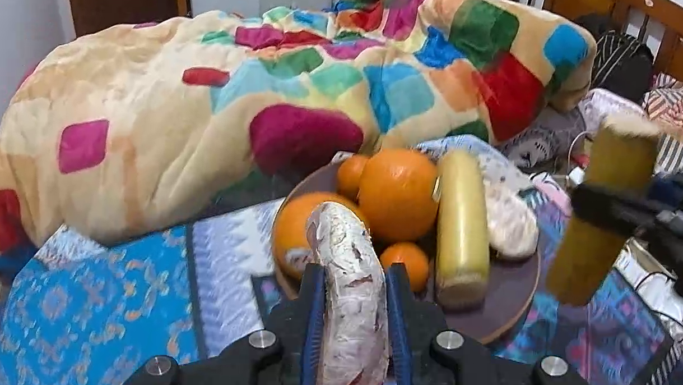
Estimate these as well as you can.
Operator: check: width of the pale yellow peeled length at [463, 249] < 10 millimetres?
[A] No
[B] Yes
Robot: A
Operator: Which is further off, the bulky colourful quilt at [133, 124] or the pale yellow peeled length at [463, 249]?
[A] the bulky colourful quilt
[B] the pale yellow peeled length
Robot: A
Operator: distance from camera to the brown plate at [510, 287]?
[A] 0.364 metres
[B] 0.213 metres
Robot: B
